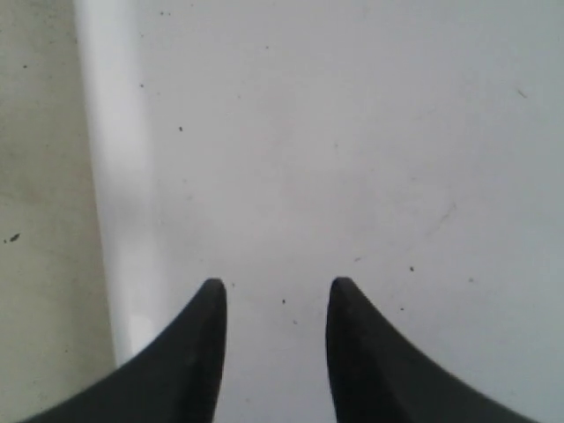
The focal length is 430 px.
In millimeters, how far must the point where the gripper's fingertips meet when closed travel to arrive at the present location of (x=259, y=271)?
35

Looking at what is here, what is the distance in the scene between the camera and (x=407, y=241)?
0.482 ft

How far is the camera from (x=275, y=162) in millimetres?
154

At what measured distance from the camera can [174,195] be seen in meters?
0.159

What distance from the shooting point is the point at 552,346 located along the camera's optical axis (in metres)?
0.140

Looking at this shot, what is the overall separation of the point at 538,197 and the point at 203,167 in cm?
11.3

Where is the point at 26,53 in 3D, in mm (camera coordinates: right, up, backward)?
(-97, 54, -168)

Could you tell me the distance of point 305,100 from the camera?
152 millimetres

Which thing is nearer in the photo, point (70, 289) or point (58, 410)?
point (58, 410)

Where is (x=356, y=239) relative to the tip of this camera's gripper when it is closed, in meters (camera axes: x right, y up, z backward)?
(0.027, 0.016, -0.029)

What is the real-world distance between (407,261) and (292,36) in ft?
0.287

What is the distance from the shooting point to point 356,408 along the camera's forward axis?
0.281 feet

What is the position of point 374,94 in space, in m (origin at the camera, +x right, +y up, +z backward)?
(0.032, 0.034, -0.149)

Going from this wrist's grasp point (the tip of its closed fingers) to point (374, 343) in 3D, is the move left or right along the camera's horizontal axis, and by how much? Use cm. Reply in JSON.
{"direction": "right", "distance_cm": 1.9}

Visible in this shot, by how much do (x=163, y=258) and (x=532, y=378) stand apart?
13.0 centimetres

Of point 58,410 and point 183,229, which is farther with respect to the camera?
point 183,229

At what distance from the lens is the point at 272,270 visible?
0.153 meters

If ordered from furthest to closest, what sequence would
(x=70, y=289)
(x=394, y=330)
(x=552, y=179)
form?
1. (x=70, y=289)
2. (x=552, y=179)
3. (x=394, y=330)

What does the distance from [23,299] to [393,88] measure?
0.515ft

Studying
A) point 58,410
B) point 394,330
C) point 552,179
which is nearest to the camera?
point 58,410

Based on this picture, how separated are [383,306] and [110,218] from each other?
102 mm

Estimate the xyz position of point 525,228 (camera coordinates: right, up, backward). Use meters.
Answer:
(0.079, -0.011, -0.142)

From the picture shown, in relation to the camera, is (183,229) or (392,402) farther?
(183,229)

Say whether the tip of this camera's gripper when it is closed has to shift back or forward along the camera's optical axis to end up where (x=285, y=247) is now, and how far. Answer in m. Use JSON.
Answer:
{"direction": "forward", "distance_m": 0.033}

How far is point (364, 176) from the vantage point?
0.149 meters

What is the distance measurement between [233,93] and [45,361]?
12.3 centimetres

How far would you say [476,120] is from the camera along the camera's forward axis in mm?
144
